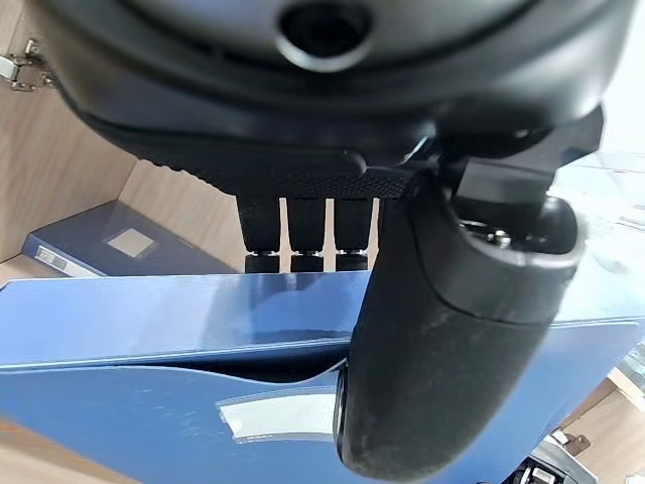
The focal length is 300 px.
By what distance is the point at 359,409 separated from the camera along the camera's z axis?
0.081 metres

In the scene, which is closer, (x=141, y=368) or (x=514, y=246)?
(x=514, y=246)

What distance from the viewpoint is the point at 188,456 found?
0.428 feet

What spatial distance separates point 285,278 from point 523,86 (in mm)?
88

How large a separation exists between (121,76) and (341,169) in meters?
0.038

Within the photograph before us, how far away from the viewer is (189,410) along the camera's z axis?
106 millimetres

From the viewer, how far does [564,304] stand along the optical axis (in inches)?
4.46

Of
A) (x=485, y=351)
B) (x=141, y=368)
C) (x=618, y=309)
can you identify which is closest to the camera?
(x=485, y=351)

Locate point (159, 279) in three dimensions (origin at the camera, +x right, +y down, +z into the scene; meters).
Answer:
(-0.062, 0.009, 0.107)

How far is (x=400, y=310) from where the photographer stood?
6.3cm

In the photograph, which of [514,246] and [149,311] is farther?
[149,311]

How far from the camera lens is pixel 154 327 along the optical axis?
0.318ft

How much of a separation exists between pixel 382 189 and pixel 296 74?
4.7cm

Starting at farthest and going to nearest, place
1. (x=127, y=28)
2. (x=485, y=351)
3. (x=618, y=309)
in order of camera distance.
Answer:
(x=618, y=309) > (x=485, y=351) > (x=127, y=28)

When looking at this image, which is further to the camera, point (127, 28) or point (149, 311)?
point (149, 311)

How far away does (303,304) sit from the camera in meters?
0.102

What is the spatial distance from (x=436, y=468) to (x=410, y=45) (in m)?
0.101

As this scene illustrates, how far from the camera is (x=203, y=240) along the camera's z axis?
64.4 centimetres

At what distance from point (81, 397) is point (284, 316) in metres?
0.076

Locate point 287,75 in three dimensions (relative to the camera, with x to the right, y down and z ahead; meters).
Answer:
(-0.007, -0.027, 0.046)

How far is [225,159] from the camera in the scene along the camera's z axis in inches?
2.40

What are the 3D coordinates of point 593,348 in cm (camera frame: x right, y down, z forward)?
(10.2, 3.7, 12.0)
